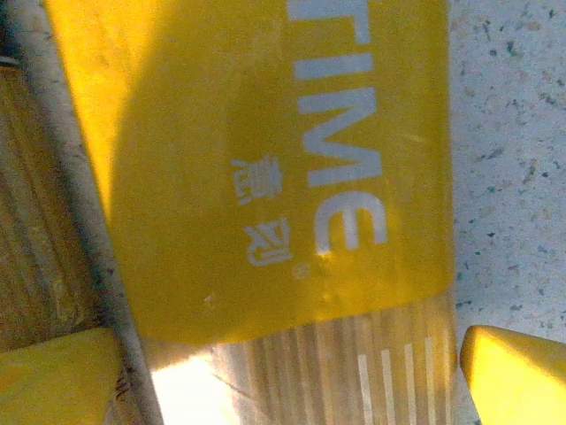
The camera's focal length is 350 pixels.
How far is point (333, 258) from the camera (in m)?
0.08
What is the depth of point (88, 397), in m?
0.08
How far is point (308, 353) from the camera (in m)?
0.08
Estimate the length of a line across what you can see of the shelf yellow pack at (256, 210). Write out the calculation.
True size ≈ 7.9 cm
Edges: (105, 213), (450, 208)
Size in pixels = √((450 - 105)² + (213 - 208)²) = 345 px
